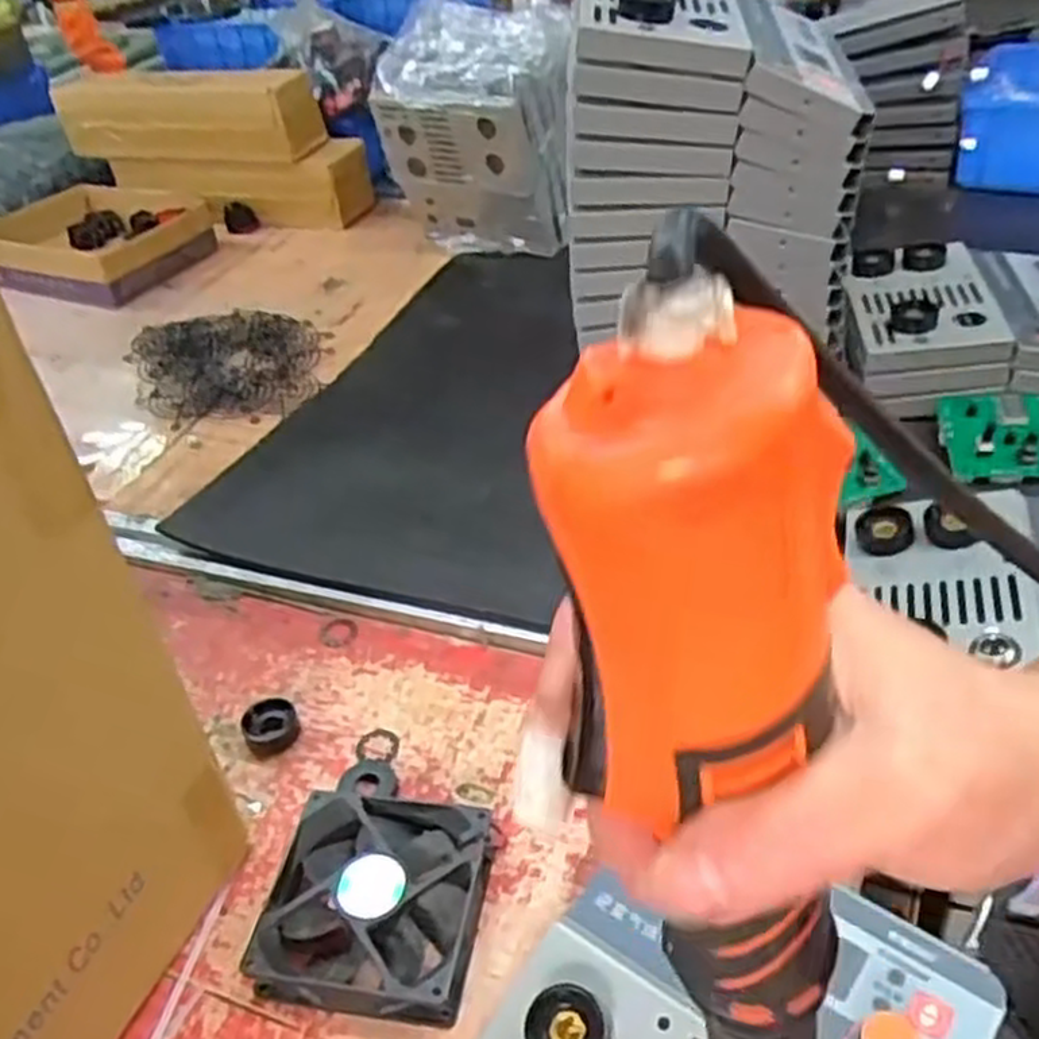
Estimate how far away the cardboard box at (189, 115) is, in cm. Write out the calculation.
Endpoints: (56, 115), (323, 117)
Real size: about 33.5 cm
Size in pixels = sqrt((323 - 56)^2 + (117 - 115)^2) = 267 px
Focal length: about 980 px
Distance from the camera = focal length * real size / size in pixels = 980 * 33.5 / 267 = 123.0 cm
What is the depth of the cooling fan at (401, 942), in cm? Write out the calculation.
Endpoints: (389, 798), (345, 1014)
Real size: about 10.0 cm
Size in pixels = sqrt((389 - 345)^2 + (1014 - 798)^2) = 220 px
Distance from the camera = focal length * real size / size in pixels = 980 * 10.0 / 220 = 44.5 cm
